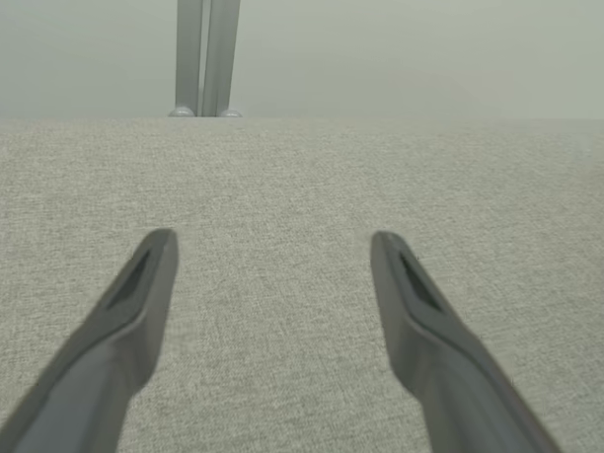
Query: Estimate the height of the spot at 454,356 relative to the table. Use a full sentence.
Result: Measured up from the table, the spot at 454,356 is at 0.104 m.
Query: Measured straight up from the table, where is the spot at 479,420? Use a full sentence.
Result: Measured up from the table, the spot at 479,420 is at 0.105 m.
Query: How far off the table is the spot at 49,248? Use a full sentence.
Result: Measured up from the table, the spot at 49,248 is at 0.000 m.
